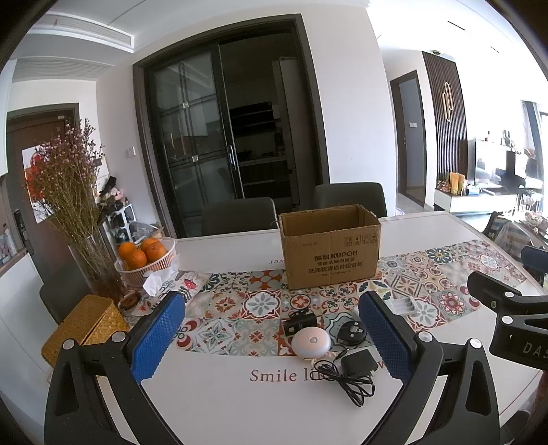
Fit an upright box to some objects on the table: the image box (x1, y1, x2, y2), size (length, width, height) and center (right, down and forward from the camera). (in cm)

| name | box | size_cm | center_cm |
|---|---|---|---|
| pink round device | [291, 327, 331, 359] | [6.1, 6.0, 3.5] | [6.8, 21.9, 32.6] |

